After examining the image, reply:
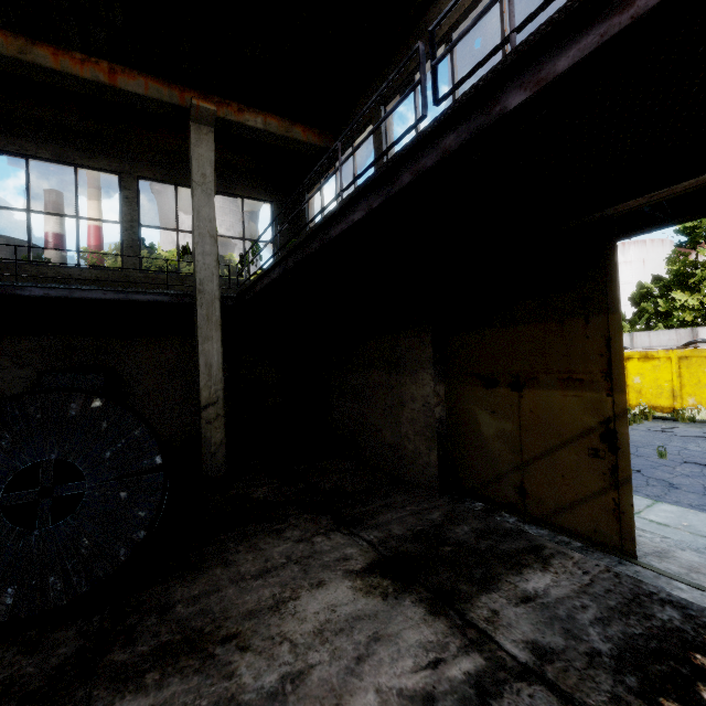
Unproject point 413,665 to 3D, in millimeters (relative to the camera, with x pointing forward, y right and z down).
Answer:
(2729, 465, 2417)

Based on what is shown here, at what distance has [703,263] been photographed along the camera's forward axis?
67.7ft

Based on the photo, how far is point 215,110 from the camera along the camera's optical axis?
7.29m

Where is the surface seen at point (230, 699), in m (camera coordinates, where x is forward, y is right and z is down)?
(2.52, -0.88, 2.47)

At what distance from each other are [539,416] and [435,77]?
416cm

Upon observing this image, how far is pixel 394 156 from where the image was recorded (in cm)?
290

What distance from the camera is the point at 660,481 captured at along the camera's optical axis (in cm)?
730

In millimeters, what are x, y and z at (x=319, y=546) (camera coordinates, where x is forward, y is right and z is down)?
(4562, -435, 2502)

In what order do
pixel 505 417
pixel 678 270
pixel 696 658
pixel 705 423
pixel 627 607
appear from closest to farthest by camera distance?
1. pixel 696 658
2. pixel 627 607
3. pixel 505 417
4. pixel 705 423
5. pixel 678 270

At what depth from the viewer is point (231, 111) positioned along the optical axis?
307 inches

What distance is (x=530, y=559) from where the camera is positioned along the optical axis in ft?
13.3

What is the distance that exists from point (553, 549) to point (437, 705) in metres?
2.58

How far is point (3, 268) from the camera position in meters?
8.06

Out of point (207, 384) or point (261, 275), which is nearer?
point (261, 275)

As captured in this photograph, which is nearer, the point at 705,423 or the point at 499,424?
the point at 499,424

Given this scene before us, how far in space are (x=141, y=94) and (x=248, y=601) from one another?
350 inches

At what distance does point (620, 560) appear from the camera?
3.96 meters

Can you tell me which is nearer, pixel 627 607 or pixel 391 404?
pixel 627 607

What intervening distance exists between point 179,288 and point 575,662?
10563mm

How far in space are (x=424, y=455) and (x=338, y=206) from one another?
458cm

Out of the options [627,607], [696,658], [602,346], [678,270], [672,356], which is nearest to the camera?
[696,658]

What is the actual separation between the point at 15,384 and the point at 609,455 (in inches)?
450

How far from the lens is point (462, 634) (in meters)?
3.01
